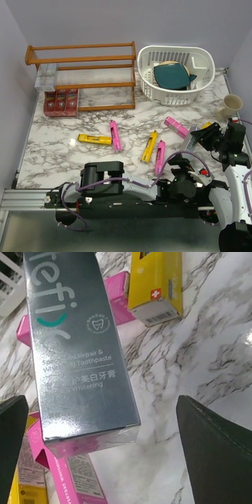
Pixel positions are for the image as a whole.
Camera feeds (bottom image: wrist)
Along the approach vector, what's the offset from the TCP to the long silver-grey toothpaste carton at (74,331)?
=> 1.1in.
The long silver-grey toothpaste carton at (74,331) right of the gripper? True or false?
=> False.
